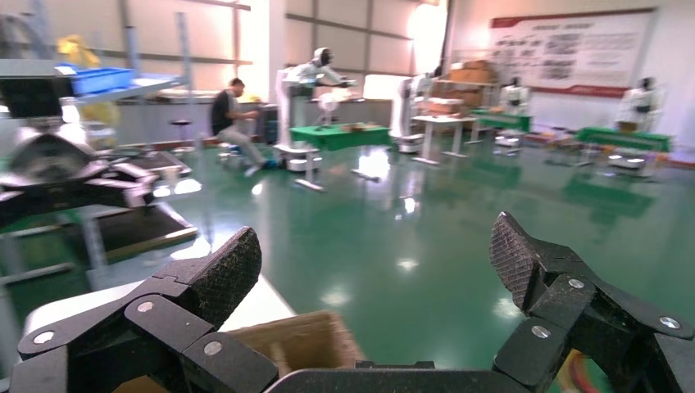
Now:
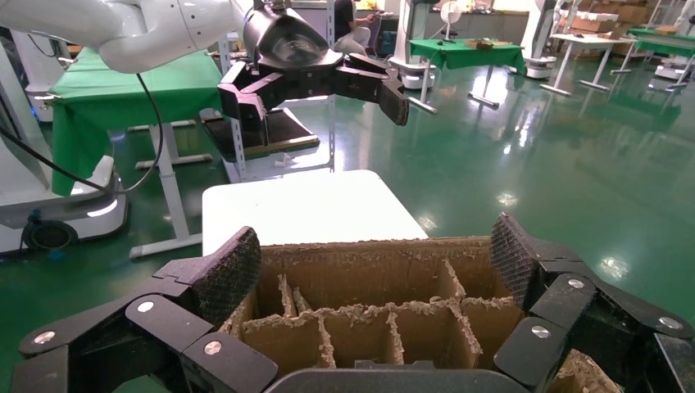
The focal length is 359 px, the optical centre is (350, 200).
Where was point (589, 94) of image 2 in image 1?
[453, 162]
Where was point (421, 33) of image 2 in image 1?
[301, 121]
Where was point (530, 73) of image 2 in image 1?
[403, 148]
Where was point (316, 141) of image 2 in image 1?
[194, 233]
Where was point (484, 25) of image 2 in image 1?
[360, 111]
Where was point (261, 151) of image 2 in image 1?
[128, 253]
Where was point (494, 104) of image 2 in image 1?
[375, 178]
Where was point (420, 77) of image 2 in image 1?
[306, 160]
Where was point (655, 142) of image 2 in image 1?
[511, 196]
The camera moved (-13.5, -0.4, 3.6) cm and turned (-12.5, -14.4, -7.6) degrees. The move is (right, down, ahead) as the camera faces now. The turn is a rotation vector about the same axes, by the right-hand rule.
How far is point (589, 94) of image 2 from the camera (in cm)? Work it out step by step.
In image 1: (453, 162)
Lens distortion: small
With the camera's turn undone = (453, 162) rotated by (12.5, 14.4, 7.6) degrees = (580, 93)
Parallax in x = 580 - 589 = -9 px, too small to triangulate
Depth ≈ 445.0 cm
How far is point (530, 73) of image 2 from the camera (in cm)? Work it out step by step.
In image 1: (403, 148)
Lens distortion: small
With the camera's turn undone = (403, 148) rotated by (12.5, 14.4, 7.6) degrees = (521, 72)
Parallax in x = 521 - 530 = -9 px, too small to triangulate
Depth ≈ 539.9 cm
